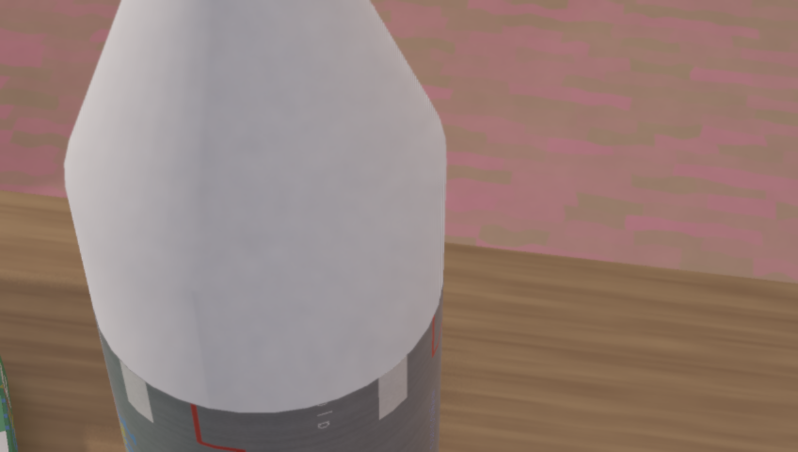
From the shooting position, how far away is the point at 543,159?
1.752 meters

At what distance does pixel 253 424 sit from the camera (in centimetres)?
30.6

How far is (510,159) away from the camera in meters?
1.753

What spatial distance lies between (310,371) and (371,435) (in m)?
0.032

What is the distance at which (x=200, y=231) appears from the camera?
0.895 ft

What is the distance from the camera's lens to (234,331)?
0.285 metres

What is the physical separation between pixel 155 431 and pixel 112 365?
17mm

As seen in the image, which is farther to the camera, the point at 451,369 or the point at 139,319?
the point at 451,369

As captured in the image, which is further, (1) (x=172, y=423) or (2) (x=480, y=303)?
(2) (x=480, y=303)

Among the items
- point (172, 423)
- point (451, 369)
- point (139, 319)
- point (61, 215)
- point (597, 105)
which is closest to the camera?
point (139, 319)

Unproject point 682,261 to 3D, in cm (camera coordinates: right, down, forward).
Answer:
(30.7, 3.8, 164.3)

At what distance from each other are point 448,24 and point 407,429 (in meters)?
1.619

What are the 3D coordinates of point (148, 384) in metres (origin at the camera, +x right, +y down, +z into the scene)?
(-0.051, 0.032, 0.308)

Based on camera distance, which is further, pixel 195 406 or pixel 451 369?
pixel 451 369

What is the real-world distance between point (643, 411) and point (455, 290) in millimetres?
78

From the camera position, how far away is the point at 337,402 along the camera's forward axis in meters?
0.306

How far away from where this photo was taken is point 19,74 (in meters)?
1.858

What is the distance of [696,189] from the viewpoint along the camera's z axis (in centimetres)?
171.8

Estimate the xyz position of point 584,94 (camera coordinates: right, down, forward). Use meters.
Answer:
(0.224, -0.158, 1.829)

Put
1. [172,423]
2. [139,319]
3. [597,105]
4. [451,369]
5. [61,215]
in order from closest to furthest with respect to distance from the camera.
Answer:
1. [139,319]
2. [172,423]
3. [451,369]
4. [61,215]
5. [597,105]

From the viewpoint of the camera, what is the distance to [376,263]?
0.284 m

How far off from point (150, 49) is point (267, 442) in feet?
0.293

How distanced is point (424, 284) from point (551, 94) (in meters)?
1.544
